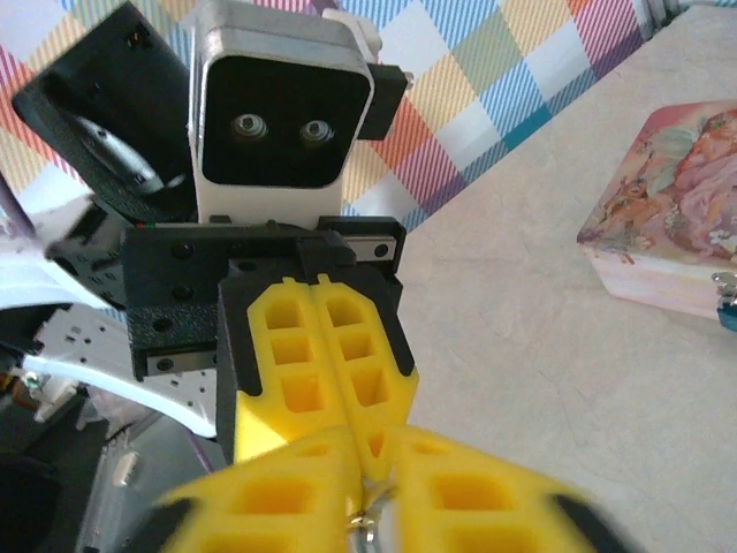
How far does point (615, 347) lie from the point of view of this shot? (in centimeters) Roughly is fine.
Approximately 42 cm.

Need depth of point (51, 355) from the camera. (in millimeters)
Approximately 404 mm.

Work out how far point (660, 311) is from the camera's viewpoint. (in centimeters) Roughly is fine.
Approximately 42 cm.

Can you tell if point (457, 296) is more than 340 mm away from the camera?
Yes.

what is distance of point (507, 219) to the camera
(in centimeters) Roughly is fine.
Approximately 61 cm.

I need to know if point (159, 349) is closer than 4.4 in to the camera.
No.

